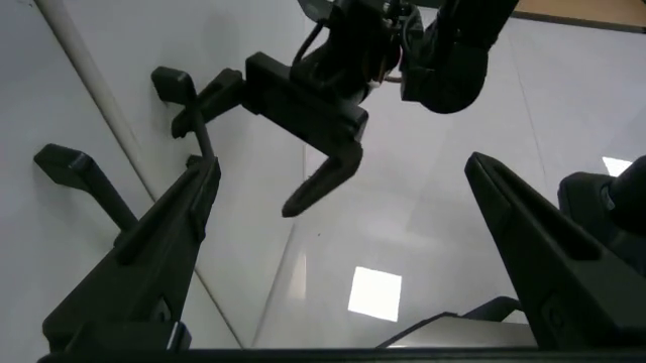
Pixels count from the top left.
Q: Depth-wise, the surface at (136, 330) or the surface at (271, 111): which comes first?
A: surface at (136, 330)
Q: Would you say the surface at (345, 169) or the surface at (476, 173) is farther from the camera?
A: surface at (345, 169)
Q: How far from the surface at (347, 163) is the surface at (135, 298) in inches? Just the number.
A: 7.6
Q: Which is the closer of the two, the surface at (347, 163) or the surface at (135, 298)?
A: surface at (135, 298)
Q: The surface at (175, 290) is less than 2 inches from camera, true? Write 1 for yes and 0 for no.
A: 0
